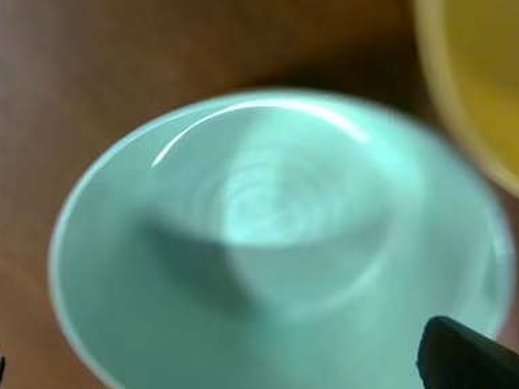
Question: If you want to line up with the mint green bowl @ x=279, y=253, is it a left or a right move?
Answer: That's right.

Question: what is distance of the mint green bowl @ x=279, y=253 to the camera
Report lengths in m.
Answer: 0.167 m from the camera.

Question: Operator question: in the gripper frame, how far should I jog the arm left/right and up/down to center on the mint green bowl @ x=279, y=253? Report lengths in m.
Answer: The gripper should go 0.025 m right and 0.024 m down.

